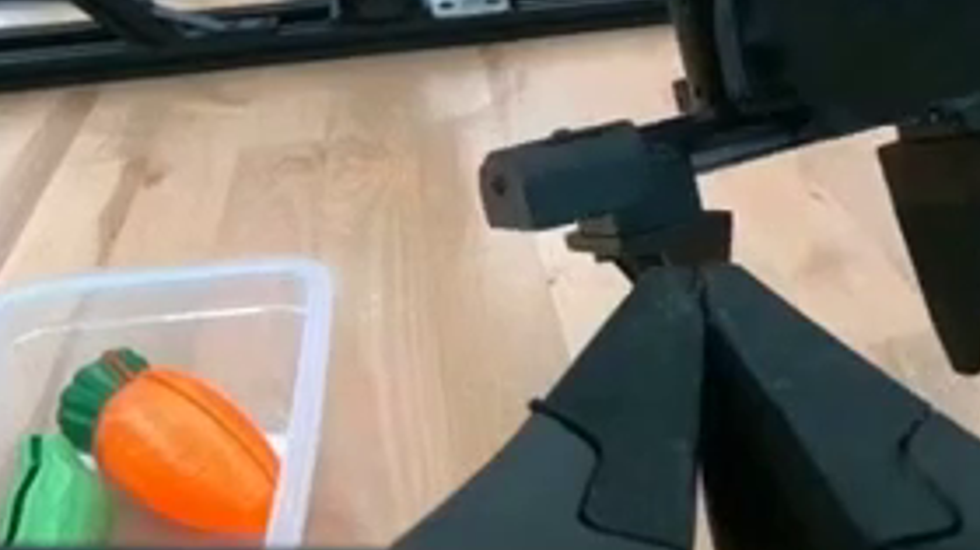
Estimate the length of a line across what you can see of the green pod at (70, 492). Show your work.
Physical span ~ 2.6 cm
Endpoints: (12, 492), (106, 492)
Apparent span = 106 - 12 = 94 px
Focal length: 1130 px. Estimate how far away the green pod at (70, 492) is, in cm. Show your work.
Depth = focal length * physical span / apparent span = 1130 * 2.6 / 94 = 31.3 cm
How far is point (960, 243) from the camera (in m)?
0.339
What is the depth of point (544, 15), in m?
0.757
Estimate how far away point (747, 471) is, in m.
0.080
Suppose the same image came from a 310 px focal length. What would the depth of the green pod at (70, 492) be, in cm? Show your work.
Depth = focal length * physical span / apparent span = 310 * 2.6 / 94 = 8.6 cm
